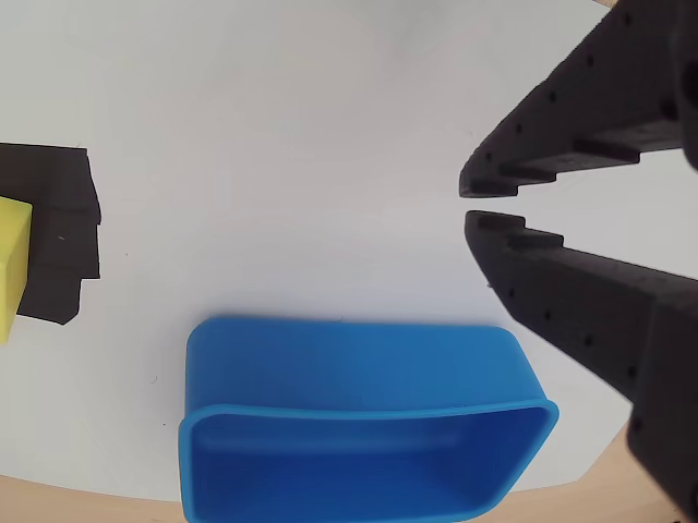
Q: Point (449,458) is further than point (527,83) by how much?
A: approximately 0.170 meters
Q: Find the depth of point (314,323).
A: approximately 0.356 meters
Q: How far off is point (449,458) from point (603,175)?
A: approximately 0.217 meters
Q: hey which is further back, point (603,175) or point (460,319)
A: point (460,319)
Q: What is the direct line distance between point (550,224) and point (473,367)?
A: approximately 0.078 meters
